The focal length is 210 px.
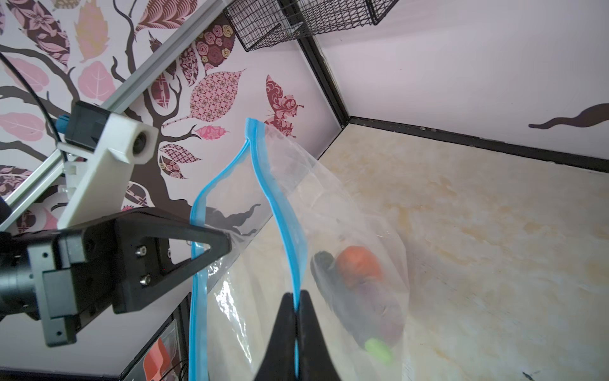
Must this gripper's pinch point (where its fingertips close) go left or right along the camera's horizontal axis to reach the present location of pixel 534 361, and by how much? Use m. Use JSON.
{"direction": "right", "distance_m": 0.281}

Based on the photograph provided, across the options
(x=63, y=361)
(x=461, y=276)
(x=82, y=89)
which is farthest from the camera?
(x=63, y=361)

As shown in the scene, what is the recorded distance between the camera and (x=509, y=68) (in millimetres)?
345

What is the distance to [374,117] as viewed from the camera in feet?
2.161

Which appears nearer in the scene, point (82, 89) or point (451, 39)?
point (451, 39)

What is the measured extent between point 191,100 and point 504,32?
59.3 centimetres

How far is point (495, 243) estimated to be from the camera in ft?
1.086

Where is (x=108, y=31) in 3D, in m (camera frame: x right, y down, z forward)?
(-0.354, -0.263, 0.402)

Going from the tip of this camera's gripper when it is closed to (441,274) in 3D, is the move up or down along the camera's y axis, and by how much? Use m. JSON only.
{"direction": "down", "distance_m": 0.091}

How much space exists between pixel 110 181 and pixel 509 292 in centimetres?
47.9

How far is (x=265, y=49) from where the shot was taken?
1.844 ft

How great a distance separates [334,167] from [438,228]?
30.4 cm

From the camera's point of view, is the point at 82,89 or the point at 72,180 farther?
the point at 82,89

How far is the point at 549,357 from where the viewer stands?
0.247 m

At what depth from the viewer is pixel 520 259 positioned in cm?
30.5

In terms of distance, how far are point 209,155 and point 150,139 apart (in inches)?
16.06

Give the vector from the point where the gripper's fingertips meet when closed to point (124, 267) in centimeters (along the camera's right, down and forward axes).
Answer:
(-12.2, 0.8, 6.0)

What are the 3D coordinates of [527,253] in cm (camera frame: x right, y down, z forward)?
(33.1, 9.8, 30.5)

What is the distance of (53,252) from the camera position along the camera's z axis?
0.125 m

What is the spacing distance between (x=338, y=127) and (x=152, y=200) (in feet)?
1.994

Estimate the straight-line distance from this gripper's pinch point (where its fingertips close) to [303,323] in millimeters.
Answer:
22

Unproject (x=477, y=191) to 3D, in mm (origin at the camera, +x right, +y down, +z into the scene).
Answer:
(329, 18, 385)

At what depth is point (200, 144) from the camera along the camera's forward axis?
21.70 inches

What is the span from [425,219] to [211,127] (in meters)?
0.526

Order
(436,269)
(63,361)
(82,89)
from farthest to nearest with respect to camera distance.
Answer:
(63,361) > (82,89) > (436,269)

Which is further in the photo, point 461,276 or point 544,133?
point 544,133

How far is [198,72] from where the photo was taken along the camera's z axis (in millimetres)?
500
